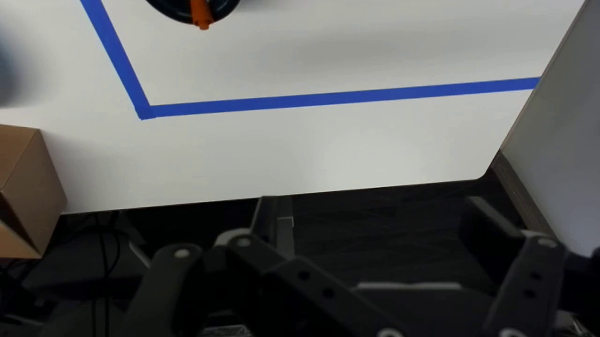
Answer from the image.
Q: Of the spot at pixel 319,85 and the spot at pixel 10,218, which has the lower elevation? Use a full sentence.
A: Of the spot at pixel 319,85 and the spot at pixel 10,218, the spot at pixel 319,85 is lower.
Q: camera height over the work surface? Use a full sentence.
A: The lens's height over the work surface is 42.4 cm.
